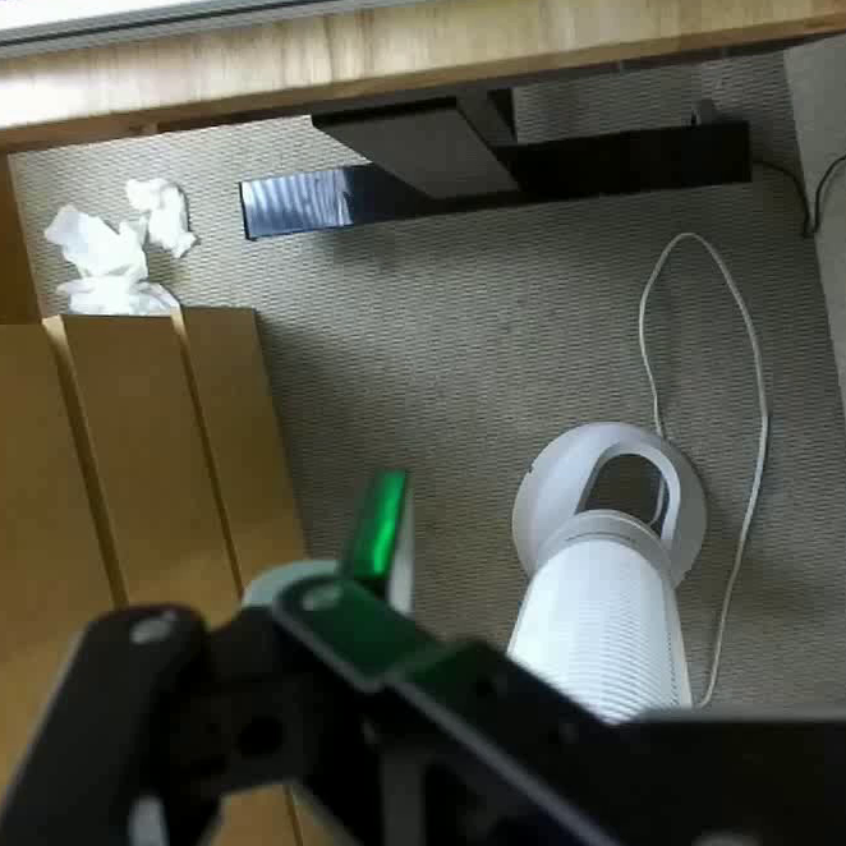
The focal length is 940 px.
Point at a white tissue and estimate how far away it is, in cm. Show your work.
Position in the image: (155, 197)
Edge pixels: (146, 180), (186, 250)
Size in pixels = √((186 - 146)² + (250 - 180)²) = 81 px
Actual size ≈ 11.2 cm
Distance = focal length · actual size / size in pixels = 940 · 11.2 / 81 = 130.0 cm
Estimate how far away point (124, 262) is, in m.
1.300
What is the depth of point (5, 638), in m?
0.660
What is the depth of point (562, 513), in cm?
111.7
